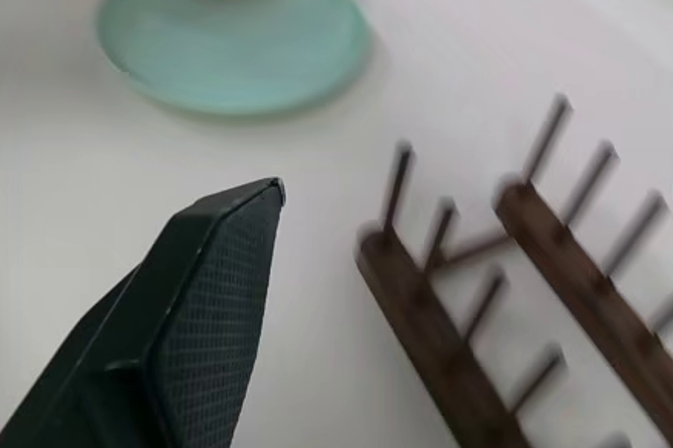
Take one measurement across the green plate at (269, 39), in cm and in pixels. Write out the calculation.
Real span ≈ 18.8 cm
Edges: (102, 48), (369, 34)
Span in pixels = √((369 - 102)² + (48 - 34)²) = 267 px
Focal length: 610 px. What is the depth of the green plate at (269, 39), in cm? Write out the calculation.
Depth = focal length × real span / span in pixels = 610 × 18.8 / 267 = 43.0 cm
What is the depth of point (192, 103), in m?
0.388
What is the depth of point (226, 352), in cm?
7.7
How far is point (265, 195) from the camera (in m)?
0.095
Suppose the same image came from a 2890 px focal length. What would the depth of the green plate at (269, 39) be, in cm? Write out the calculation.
Depth = focal length × real span / span in pixels = 2890 × 18.8 / 267 = 203.5 cm
